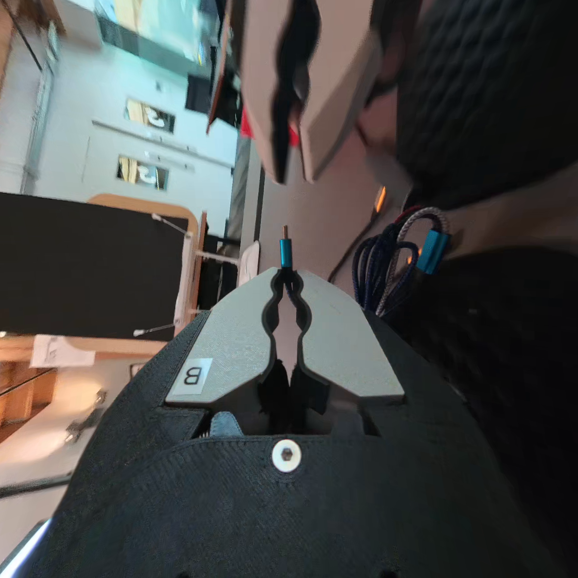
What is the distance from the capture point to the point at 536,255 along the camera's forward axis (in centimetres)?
12.4

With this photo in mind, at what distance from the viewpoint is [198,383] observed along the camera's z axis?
6.8cm

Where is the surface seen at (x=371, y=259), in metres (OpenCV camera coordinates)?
(0.047, -0.017, 0.138)

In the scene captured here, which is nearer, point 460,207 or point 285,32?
point 285,32

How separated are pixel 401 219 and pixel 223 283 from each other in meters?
2.070

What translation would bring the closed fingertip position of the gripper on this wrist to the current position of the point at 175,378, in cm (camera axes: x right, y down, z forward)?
(-3.2, 3.5, -7.4)

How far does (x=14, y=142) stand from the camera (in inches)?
138.41

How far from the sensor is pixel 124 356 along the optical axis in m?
2.414

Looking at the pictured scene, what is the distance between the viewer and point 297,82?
0.138 metres

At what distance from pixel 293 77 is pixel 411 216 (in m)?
0.098

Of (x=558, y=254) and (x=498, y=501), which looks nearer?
(x=498, y=501)

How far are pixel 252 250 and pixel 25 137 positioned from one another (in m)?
5.250

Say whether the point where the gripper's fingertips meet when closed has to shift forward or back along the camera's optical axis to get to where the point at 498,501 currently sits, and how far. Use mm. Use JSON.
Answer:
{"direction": "back", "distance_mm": 97}

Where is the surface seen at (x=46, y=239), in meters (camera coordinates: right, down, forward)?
(-0.507, -0.104, 0.507)

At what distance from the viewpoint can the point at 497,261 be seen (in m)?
0.135

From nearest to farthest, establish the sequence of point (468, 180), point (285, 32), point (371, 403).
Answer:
point (371, 403)
point (285, 32)
point (468, 180)

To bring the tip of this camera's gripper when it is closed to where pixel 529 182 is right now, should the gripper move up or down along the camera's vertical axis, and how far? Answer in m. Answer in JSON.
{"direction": "up", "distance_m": 0.051}

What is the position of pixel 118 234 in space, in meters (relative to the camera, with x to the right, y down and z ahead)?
(-0.373, -0.119, 0.529)

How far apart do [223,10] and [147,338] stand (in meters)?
2.837

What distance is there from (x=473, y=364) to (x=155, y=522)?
0.160 m

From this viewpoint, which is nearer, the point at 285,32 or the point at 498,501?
the point at 498,501

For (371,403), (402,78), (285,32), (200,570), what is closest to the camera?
(200,570)

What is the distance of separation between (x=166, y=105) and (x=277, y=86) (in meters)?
6.031

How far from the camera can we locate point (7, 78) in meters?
3.529

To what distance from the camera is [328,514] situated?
1.65 inches

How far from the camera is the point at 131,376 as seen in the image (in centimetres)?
243.5

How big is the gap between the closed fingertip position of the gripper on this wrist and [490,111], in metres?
0.157
